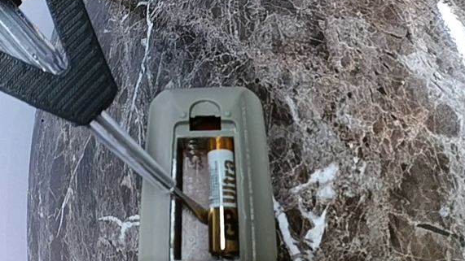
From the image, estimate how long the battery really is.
A ruler laid along the battery would read about 4.1 cm.
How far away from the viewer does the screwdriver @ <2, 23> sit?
The camera is separated from the screwdriver @ <2, 23> by 6.8 cm.
